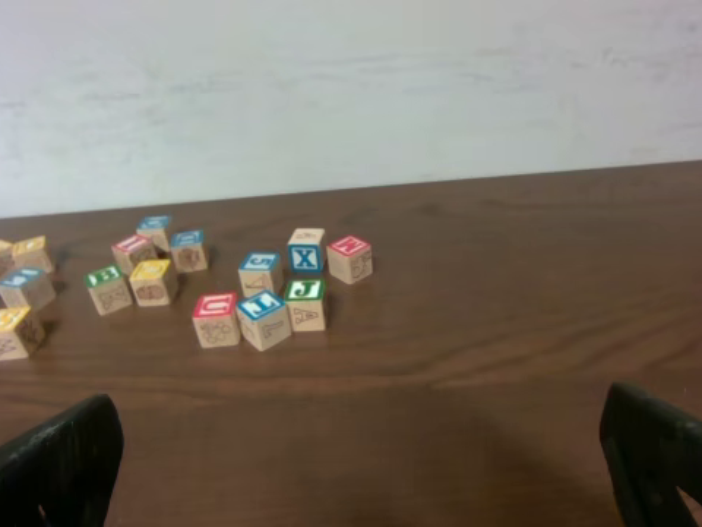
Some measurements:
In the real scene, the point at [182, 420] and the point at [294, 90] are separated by 39 centimeters, point to point.
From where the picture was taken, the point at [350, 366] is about 34 centimeters away.
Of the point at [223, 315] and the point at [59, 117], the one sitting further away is the point at [59, 117].
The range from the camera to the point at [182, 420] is 31 centimeters.
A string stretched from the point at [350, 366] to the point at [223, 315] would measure 10 centimeters.
